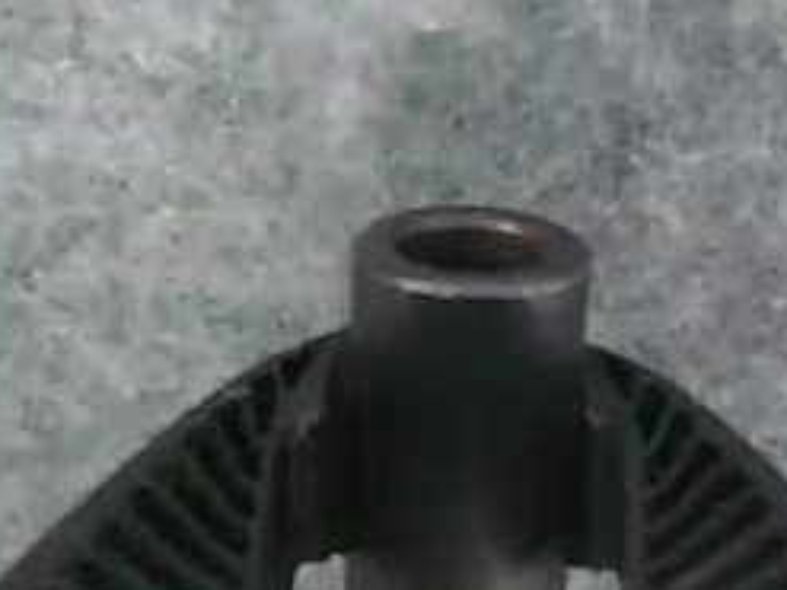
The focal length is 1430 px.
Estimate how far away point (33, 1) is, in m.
0.135
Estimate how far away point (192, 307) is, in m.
0.136
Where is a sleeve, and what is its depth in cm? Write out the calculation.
Location: (463, 339)
Opposite edges: (320, 449), (600, 449)
Apparent size = 600 - 320 = 280 px
Actual size: about 2.2 cm
Distance = focal length * actual size / apparent size = 1430 * 2.2 / 280 = 11.2 cm
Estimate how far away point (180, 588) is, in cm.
9.4
